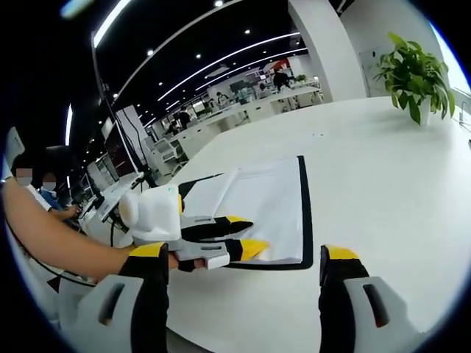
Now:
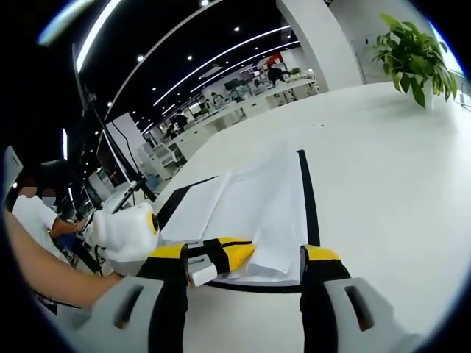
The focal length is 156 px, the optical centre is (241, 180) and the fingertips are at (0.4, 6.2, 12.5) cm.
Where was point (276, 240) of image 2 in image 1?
[279, 235]
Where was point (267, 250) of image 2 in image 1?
[273, 243]
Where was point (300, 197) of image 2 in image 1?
[298, 198]
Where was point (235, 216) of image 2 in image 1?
[240, 210]
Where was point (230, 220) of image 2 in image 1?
[236, 214]
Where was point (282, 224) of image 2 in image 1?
[283, 221]
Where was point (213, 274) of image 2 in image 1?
[226, 262]
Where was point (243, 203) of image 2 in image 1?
[248, 198]
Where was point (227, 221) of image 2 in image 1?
[232, 214]
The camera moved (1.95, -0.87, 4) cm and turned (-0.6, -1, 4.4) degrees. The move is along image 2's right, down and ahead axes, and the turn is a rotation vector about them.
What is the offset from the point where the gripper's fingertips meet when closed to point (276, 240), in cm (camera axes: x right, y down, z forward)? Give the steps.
In image 1: (279, 235)
Lens distortion: too large to triangulate
Depth by eye ≈ 19.2 cm
Right of the camera ≈ 4.6 cm
Down from the camera ≈ 8.1 cm
From the fingertips = (right, down, depth) − fingertips = (4.6, 8.1, 19.2) − (0.4, 6.2, 12.5) = (4.2, 1.9, 6.7) cm
If I closed now, would that point be between the fingertips? no
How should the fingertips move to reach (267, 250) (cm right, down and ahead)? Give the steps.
In image 1: (273, 243)
Lens distortion: too large to triangulate
Depth by eye ≈ 18.5 cm
Right of the camera ≈ 3.4 cm
Down from the camera ≈ 9.1 cm
From the fingertips = (right, down, depth) − fingertips = (3.4, 9.1, 18.5) − (0.4, 6.2, 12.5) = (3.0, 2.9, 6.0) cm
If I closed now, would that point be between the fingertips? no
